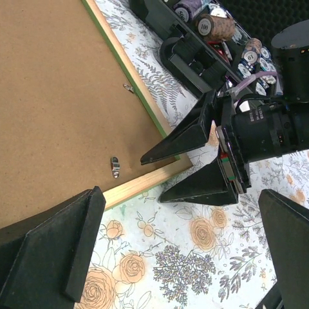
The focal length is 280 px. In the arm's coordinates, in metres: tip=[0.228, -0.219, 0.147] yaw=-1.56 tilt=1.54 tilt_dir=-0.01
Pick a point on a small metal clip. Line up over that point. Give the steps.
Small metal clip: pixel (114, 166)
Where the gripper would land: (84, 255)
Error right in the picture ≈ 0.008 m
Error up in the picture ≈ 0.092 m
Picture right, in the arm's axes = (cos(yaw), sin(yaw)) = (cos(-1.56), sin(-1.56)) = (0.011, -1.000)
Picture up, in the arm's axes = (-sin(yaw), cos(yaw)) = (1.000, 0.011)
Move = error right × picture right + error up × picture up = 0.008 × (0.011, -1.000) + 0.092 × (1.000, 0.011) = (0.092, -0.007) m
Goal = tip + move = (0.228, -0.219) + (0.092, -0.007) = (0.320, -0.226) m
Length of the move = √(0.092² + (-0.007)²) = 0.092 m
Lined up before moving (within 0.02 m)? 0.092 ≥ 0.02, so no
